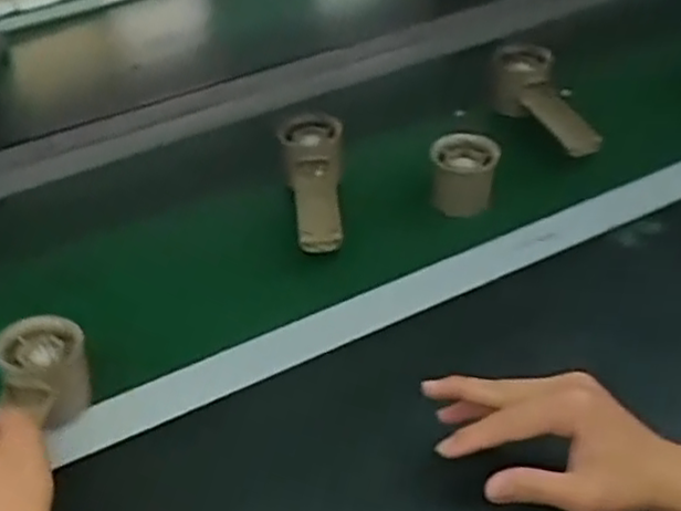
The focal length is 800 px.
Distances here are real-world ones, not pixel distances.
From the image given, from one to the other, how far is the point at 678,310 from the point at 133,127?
59.1cm

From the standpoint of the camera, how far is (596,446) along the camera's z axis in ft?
1.39

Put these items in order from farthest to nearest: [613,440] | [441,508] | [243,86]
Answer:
[243,86]
[441,508]
[613,440]

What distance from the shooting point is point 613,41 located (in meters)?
1.02

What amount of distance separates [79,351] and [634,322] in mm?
406

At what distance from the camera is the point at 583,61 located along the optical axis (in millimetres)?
1011

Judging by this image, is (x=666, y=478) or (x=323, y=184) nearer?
(x=666, y=478)

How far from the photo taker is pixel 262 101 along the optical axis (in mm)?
963

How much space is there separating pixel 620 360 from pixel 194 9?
1.38 meters

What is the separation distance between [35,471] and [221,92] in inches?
23.16

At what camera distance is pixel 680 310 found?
619 millimetres

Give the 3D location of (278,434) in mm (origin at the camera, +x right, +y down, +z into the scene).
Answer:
(-43, 123, 542)

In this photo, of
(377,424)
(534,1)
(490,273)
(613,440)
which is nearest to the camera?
(613,440)

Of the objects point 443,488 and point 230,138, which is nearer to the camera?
point 443,488

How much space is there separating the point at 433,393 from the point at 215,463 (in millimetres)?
161

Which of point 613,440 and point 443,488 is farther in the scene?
point 443,488

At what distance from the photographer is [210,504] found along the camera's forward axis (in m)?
0.52

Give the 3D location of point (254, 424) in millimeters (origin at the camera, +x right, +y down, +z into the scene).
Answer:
(-60, 117, 549)

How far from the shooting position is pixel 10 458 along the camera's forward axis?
1.379 feet

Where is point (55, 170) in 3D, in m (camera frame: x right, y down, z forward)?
(-0.324, -0.096, 0.902)

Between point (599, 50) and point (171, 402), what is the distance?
73.9 centimetres

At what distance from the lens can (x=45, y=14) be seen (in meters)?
1.11

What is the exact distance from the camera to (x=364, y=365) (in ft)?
1.91
